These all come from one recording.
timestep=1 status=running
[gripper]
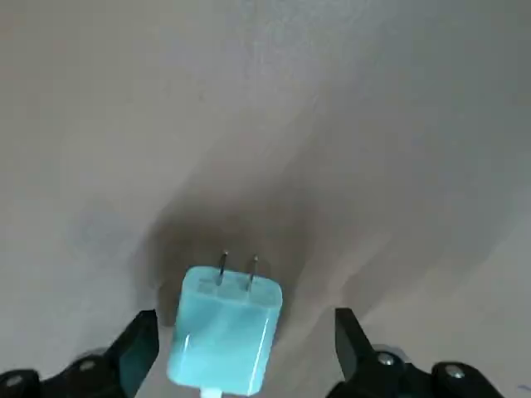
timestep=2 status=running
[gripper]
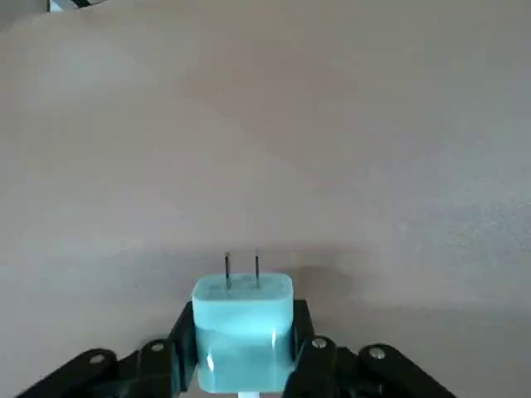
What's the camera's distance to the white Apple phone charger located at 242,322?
12.4 cm

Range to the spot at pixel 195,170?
20.4 cm

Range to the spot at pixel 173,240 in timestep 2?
20.0 cm

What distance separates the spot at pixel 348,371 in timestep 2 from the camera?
10.0 cm

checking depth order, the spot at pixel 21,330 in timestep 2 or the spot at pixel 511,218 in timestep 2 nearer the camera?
the spot at pixel 511,218 in timestep 2

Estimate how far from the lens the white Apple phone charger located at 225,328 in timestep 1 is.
12.6 cm

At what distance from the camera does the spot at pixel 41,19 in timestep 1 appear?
12.8 cm

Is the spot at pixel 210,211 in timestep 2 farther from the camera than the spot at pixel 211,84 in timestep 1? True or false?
true

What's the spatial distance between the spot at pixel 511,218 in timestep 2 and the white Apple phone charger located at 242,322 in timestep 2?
14.5 cm

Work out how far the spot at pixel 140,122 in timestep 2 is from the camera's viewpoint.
21.7 cm

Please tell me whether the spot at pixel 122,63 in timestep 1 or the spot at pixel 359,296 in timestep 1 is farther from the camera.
the spot at pixel 359,296 in timestep 1

